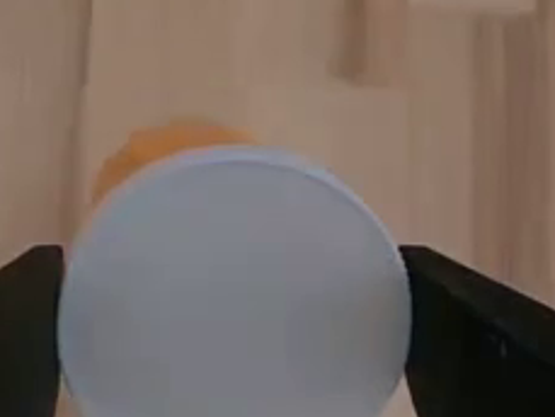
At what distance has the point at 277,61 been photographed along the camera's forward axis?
224mm

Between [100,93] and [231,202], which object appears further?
[100,93]

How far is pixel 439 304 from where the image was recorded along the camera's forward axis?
0.315 feet

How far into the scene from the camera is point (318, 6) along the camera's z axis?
22.8cm

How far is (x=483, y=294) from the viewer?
93 millimetres

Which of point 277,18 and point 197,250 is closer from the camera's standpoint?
point 197,250

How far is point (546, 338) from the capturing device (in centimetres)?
8.2

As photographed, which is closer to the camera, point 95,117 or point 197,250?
point 197,250

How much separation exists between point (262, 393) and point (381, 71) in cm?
15.0

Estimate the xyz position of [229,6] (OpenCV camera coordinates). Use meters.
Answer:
(-0.014, -0.057, 0.220)

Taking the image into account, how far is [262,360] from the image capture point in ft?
0.329

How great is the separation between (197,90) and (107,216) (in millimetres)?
128

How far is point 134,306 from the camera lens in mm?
96

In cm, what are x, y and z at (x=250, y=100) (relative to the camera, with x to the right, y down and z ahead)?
(-0.8, -3.1, 22.2)

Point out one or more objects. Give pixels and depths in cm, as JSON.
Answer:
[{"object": "white cap", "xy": [233, 316], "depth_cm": 9.8}]

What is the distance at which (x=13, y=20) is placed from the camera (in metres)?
0.202

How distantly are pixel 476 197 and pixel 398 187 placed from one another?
0.080 ft

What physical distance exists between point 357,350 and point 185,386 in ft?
0.072
